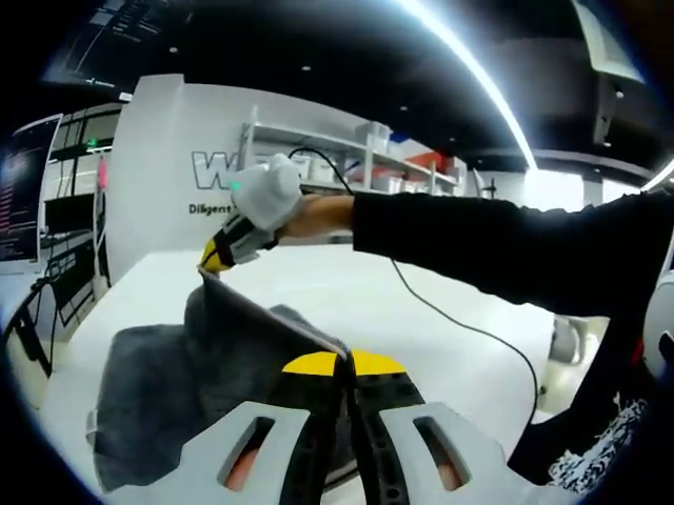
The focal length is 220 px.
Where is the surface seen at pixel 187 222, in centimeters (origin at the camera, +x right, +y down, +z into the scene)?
(-175.7, -33.4, 211.3)

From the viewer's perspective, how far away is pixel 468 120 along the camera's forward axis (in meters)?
2.852

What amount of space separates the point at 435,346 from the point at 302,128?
309.6cm

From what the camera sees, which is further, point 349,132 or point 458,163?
point 458,163

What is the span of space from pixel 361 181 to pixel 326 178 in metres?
1.194

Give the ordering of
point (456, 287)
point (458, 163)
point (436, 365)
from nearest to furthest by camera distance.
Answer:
point (436, 365) < point (456, 287) < point (458, 163)

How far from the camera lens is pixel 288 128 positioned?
202.9 cm

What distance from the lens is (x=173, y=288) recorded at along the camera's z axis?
0.450 m

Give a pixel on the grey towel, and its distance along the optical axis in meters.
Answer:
(179,368), 0.202 meters

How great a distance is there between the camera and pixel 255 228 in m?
0.266

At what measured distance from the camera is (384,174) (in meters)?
3.711

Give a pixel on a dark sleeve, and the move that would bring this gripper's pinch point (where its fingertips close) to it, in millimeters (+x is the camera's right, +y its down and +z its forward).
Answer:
(506, 247), offset (186, -55, 76)

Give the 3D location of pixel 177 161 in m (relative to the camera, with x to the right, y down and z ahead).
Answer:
(-1.857, -1.023, 1.877)

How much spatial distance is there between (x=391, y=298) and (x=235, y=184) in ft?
1.508

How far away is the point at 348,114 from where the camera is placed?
3.086 meters

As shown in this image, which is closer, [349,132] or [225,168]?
[225,168]

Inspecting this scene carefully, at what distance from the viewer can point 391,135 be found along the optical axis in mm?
3655

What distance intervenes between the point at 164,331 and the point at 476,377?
482mm

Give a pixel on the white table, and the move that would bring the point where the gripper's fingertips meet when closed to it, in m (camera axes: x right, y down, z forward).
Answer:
[418,307], offset (0.188, 0.084, 0.377)

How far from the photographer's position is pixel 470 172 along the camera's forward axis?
5.246 m
